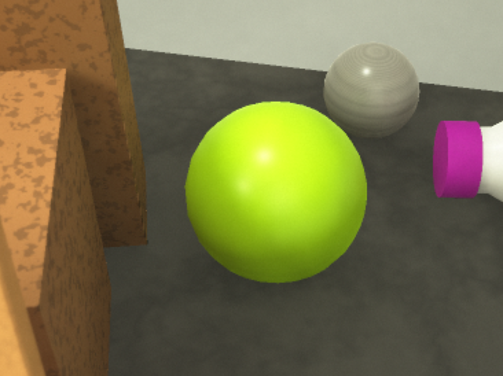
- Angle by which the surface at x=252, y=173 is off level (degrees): 37°
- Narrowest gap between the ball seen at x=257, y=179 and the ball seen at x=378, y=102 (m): 0.036m
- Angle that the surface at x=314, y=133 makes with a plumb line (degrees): 67°
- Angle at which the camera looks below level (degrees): 44°
